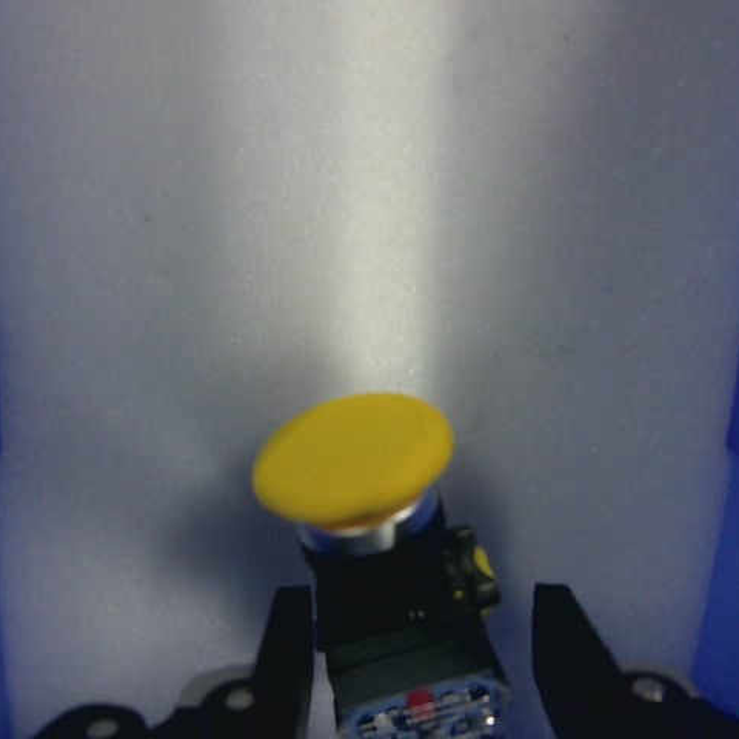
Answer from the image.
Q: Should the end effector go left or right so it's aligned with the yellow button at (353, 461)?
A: Left
